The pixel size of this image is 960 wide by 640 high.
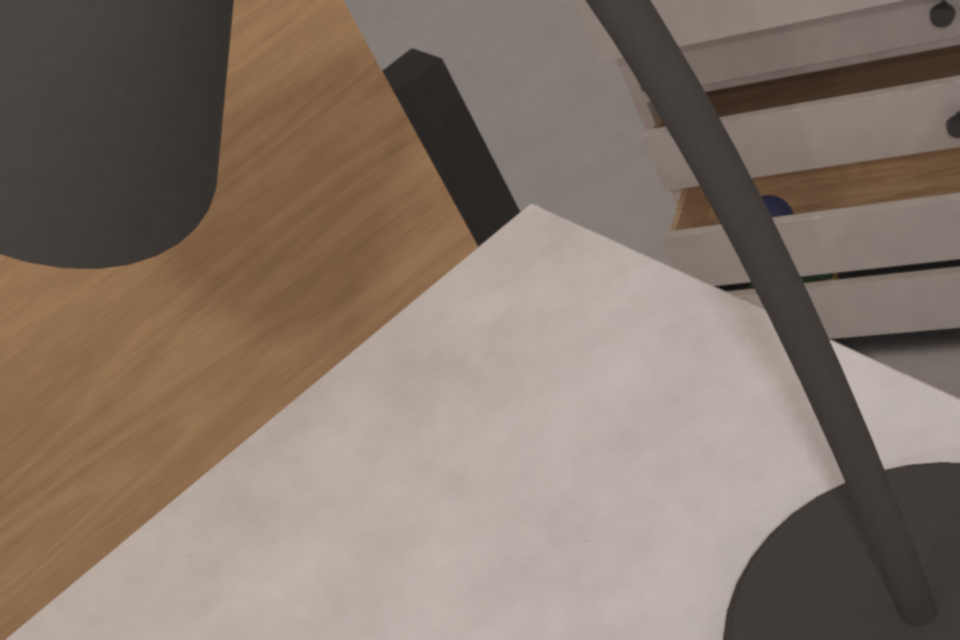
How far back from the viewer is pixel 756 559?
478mm

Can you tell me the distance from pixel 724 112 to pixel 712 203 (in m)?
1.493

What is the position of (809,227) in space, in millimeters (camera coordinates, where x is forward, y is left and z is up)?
(1591, -393, 110)

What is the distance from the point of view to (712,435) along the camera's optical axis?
1.827ft

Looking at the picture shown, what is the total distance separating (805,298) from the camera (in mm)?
351

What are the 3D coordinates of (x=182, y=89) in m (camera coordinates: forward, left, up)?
(0.318, 0.071, 0.055)

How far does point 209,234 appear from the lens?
800mm

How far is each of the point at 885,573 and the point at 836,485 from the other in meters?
0.092

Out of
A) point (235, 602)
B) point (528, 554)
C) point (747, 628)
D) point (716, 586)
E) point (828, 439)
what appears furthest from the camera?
point (235, 602)

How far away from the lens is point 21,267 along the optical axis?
29.27 inches

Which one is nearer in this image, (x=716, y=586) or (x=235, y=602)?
(x=716, y=586)

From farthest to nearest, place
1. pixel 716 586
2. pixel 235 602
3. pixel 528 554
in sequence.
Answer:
1. pixel 235 602
2. pixel 528 554
3. pixel 716 586

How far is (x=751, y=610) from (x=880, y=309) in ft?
4.117

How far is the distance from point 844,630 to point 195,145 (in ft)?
0.869

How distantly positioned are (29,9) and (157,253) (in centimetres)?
7.6

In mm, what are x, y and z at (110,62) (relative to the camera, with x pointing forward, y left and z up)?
(302, 84, 58)

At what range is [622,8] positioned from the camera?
0.975 ft

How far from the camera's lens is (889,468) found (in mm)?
506

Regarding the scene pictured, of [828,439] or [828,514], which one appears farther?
[828,514]

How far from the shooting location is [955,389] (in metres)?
1.587

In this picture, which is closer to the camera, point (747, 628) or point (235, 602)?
point (747, 628)

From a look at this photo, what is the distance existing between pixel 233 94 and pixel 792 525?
1.452 feet

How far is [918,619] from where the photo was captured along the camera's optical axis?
430mm
